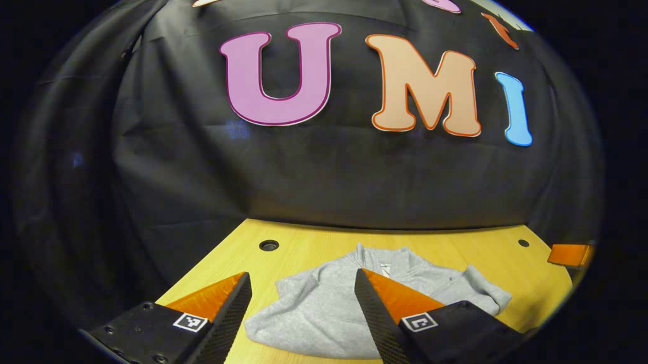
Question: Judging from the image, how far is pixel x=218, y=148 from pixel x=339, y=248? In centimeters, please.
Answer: That's roughly 42.5 centimeters.

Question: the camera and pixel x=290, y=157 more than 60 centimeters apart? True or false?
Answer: False.

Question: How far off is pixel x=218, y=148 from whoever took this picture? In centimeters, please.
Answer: It's roughly 43.4 centimeters from the lens.

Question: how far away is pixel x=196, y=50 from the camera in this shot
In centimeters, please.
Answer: The camera is 32.2 centimeters from pixel x=196, y=50.

